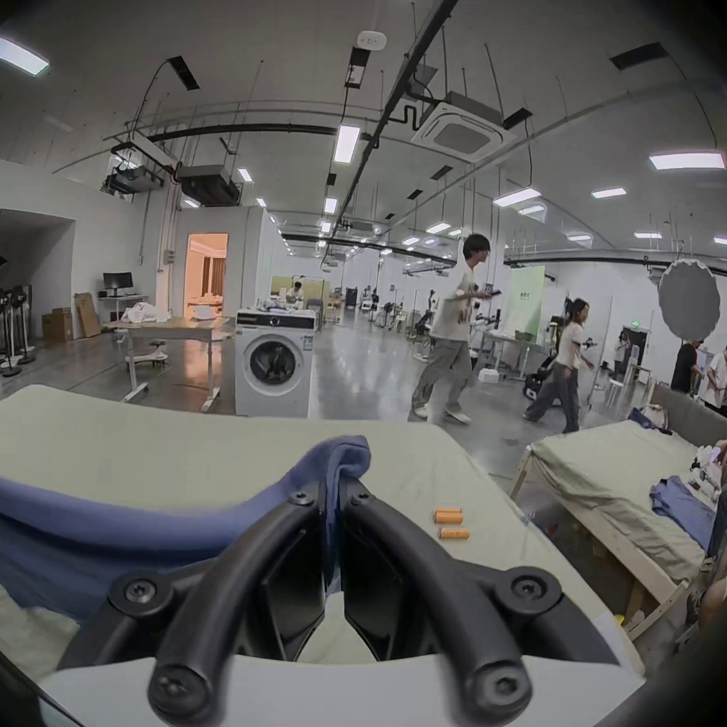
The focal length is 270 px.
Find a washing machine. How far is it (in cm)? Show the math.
Position in the image: (274, 341)
Opposite edges: (235, 361), (311, 364)
Size in pixels = √((311 − 235)² + (364 − 361)²) = 76 px
Actual size ≈ 58.0 cm
Depth = focal length × actual size ÷ size in pixels = 270 × 58.0 ÷ 76 = 206.1 cm
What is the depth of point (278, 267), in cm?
763.6
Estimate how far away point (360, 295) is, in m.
7.87
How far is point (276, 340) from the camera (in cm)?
193.9
